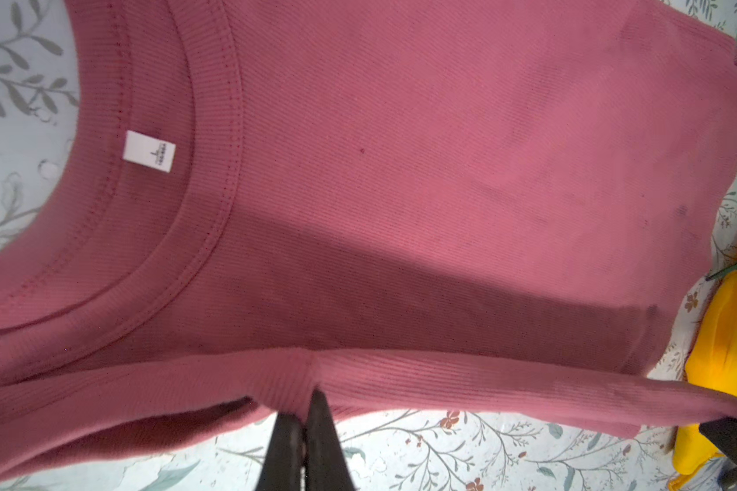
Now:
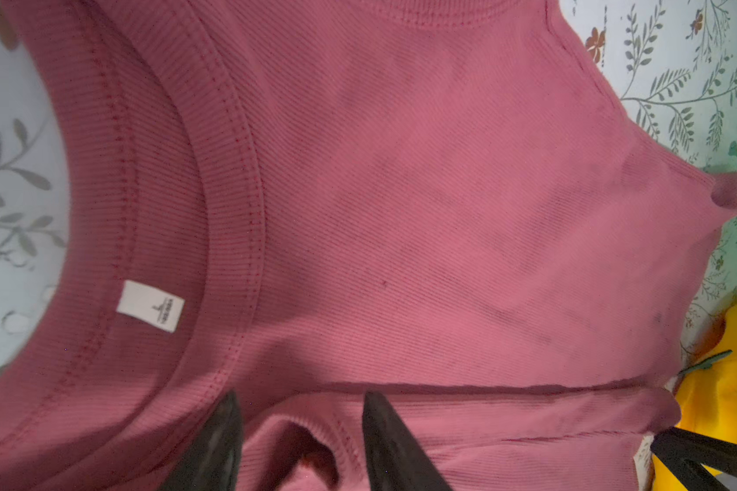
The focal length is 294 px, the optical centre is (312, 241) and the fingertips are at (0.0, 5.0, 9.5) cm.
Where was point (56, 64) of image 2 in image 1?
out of view
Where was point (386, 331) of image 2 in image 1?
[368, 198]
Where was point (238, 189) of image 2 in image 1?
[214, 49]
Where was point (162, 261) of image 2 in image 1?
[156, 115]
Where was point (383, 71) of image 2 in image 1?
out of view
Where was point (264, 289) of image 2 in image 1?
[246, 146]
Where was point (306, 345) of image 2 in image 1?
[290, 204]
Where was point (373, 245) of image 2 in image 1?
[348, 111]
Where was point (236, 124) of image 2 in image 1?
out of view
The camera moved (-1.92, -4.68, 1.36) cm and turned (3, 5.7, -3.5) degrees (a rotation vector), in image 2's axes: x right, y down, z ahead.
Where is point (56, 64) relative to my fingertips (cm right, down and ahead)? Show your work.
Match in image 1: out of view, so can't triangulate
Depth ≈ 7.6 cm
Right of the camera ≈ -6.6 cm
Down from the camera ≈ -4.3 cm
From the fingertips = (right, down, depth) − fingertips = (-6.6, -4.3, 7.6) − (0.0, 5.0, 9.5) = (-6.6, -9.3, -1.9) cm
Would the fingertips close on that exact spot? no
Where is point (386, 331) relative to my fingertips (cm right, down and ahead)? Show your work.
Match in image 1: (368, 198)
Lens distortion: small
Corrected for the turn = (368, 198) rotated by (-3, -5.7, 3.5) degrees = (340, 217)
Disparity in y = 217 − 331 = -114 px
Pixels from centre = 217 − 241 = -24 px
Depth = (focal length × move down − pixels from centre × move ahead) / disparity = (294 × (-4.68) − (-24) × 1.36) / (-114) = (-1375.92 − (-32.64)) / (-114) = -1343.28 / (-114) = 11.8 cm
Right of the camera ≈ 3.0 cm
Down from the camera ≈ 3.4 cm
From the fingertips = (right, down, depth) − fingertips = (3.0, 3.4, 11.8) − (0.0, 5.0, 9.5) = (3.0, -1.6, 2.3) cm
Would the fingertips close on that exact spot? no
